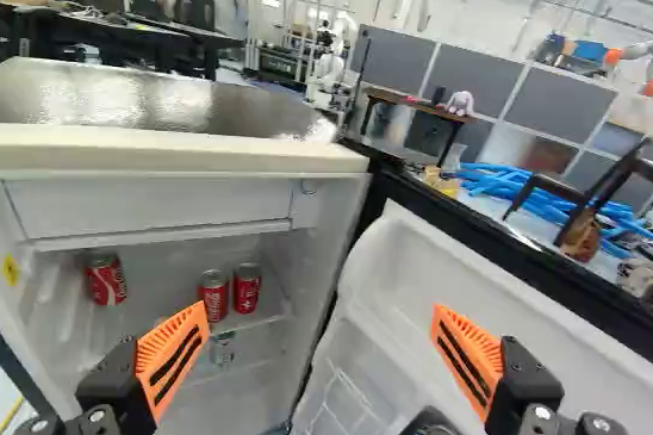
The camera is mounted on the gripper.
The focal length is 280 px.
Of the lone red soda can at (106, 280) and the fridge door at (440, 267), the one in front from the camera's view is the fridge door.
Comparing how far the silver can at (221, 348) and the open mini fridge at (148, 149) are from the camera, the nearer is the open mini fridge.
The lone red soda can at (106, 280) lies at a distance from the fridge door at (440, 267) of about 578mm.
